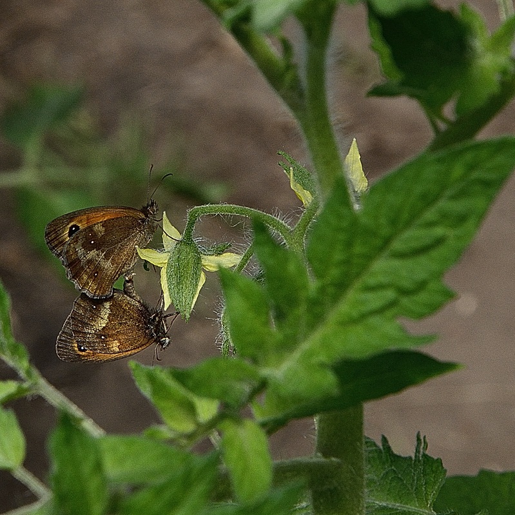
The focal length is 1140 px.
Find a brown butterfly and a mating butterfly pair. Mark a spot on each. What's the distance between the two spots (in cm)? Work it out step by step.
Brown butterfly: at (111, 327), depth: about 24.9 cm
Mating butterfly pair: at (96, 277), depth: about 25.4 cm
Difference in the image plane: about 1.2 cm
Depth difference = 25.4 - 24.9 = 0.5 cm
Total distance = sqrt(difference in the image plane^2 + depth difference^2) = sqrt(1.2^2 + 0.5^2) = 1.3 cm
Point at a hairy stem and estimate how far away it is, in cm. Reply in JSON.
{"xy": [236, 211], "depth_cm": 23.0}
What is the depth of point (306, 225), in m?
0.23
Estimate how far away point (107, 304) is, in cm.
25.0
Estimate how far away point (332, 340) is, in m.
0.18
